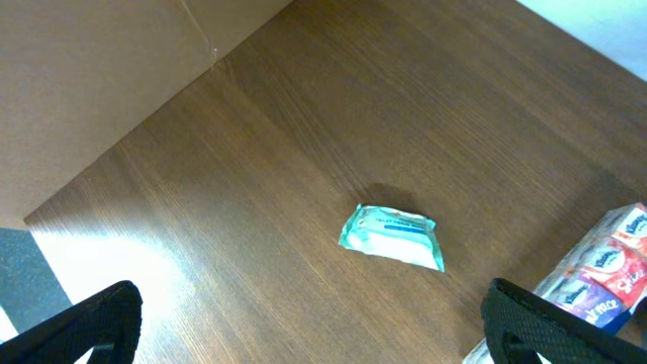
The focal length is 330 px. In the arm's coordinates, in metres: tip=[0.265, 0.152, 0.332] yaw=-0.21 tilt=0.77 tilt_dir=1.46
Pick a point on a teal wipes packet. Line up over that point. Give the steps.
Teal wipes packet: at (389, 233)
Spot straight below the gripper: (347, 291)
Error right in the image ≈ 0.052 m
Error up in the image ≈ 0.066 m
Image right, in the arm's axes = (cos(yaw), sin(yaw)) = (cos(-0.21), sin(-0.21)) = (0.978, -0.208)
Image up, in the arm's axes = (-sin(yaw), cos(yaw)) = (0.208, 0.978)
Move = error right × image right + error up × image up = 0.052 × (0.978, -0.208) + 0.066 × (0.208, 0.978) = (0.065, 0.054) m
Goal = tip + move = (0.265, 0.152) + (0.065, 0.054) = (0.330, 0.206) m
Length of the move = √(0.065² + 0.054²) = 0.085 m
Already lined up (within 0.02 m)? 0.085 ≥ 0.02, so no
